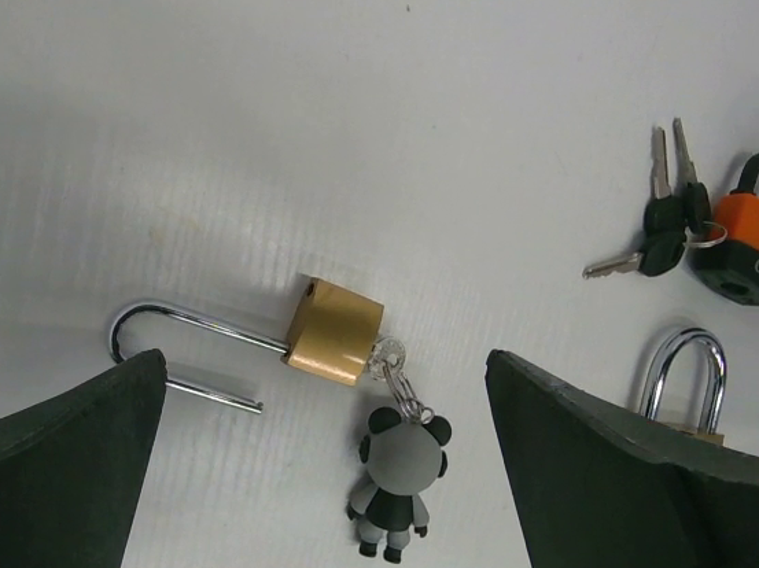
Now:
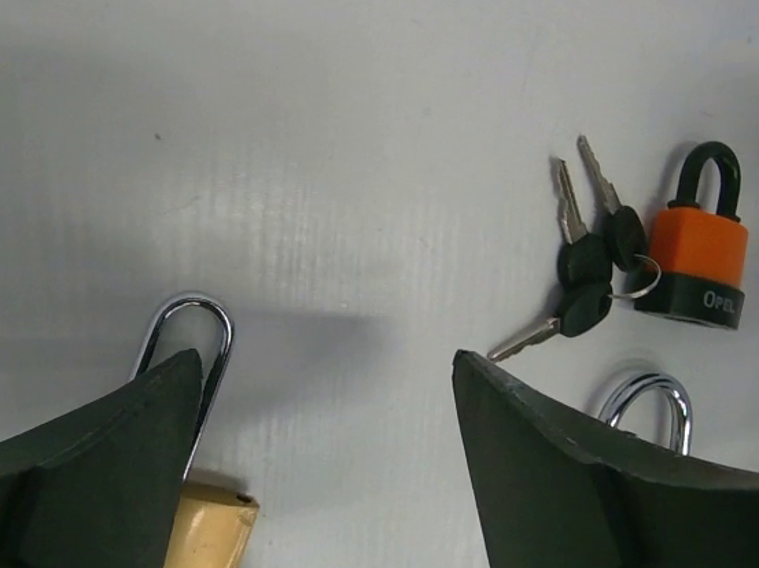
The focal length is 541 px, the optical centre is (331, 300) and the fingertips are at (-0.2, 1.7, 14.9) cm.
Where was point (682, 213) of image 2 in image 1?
[743, 198]
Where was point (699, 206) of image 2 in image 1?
[756, 195]
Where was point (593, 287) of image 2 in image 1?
[672, 234]
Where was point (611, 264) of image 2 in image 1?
[685, 223]
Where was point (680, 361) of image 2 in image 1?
[717, 332]
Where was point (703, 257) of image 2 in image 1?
[757, 232]
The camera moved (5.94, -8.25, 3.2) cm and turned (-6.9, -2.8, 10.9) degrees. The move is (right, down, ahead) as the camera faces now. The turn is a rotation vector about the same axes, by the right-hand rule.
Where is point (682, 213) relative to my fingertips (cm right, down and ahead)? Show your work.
Match in image 1: (743, 198)
Lens distortion: small
With the camera's turn undone = (743, 198) rotated by (6.9, 2.8, -10.9) degrees = (769, 37)
Disparity in y = 37 - 213 = -176 px
Pixels from centre = 37 - 300 = -263 px
Depth = (focal length * move down - pixels from centre * move ahead) / disparity = (541 * (-8.25) - (-263) * 3.2) / (-176) = (-4463.25 - (-841.6)) / (-176) = -3621.65 / (-176) = 20.6 cm
Right of the camera ~ 13.6 cm
Down from the camera ~ -3.4 cm
From the fingertips = (right, down, depth) - fingertips = (13.6, -3.4, 20.6) - (-0.2, 1.7, 14.9) = (13.8, -5.1, 5.7) cm
Between the fingers? no
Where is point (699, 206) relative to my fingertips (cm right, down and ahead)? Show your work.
Match in image 1: (756, 195)
Lens distortion: small
With the camera's turn undone = (756, 195) rotated by (6.9, 2.8, -10.9) degrees = (783, 31)
Disparity in y = 31 - 206 = -175 px
Pixels from centre = 31 - 300 = -269 px
Depth = (focal length * move down - pixels from centre * move ahead) / disparity = (541 * (-8.25) - (-269) * 3.2) / (-175) = (-4463.25 - (-860.8)) / (-175) = -3602.45 / (-175) = 20.6 cm
Right of the camera ~ 14.2 cm
Down from the camera ~ -3.6 cm
From the fingertips = (right, down, depth) - fingertips = (14.2, -3.6, 20.6) - (-0.2, 1.7, 14.9) = (14.4, -5.3, 5.7) cm
Between the fingers? no
